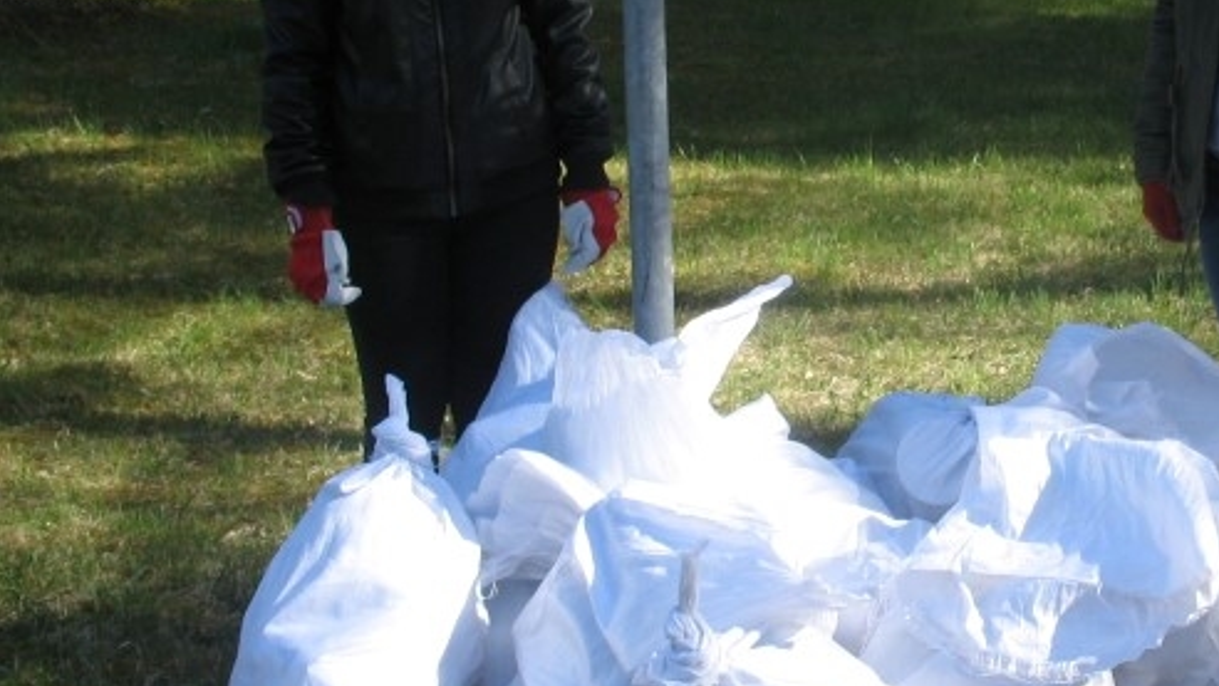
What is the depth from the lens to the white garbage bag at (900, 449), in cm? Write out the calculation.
Opposite edges: (835, 456), (974, 456)
Actual size across the line of sight: about 23.2 cm
Size in pixels = 974 - 835 = 139 px
Focal length: about 2300 px
Distance from the camera = focal length * actual size / size in pixels = 2300 * 23.2 / 139 = 383.9 cm
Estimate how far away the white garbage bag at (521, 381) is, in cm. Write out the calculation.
Opposite edges: (568, 297), (464, 505)
Actual size across the line of sight: about 39.5 cm
Size in pixels = sqrt((568 - 464)^2 + (505 - 297)^2) = 233 px
Distance from the camera = focal length * actual size / size in pixels = 2300 * 39.5 / 233 = 389.9 cm
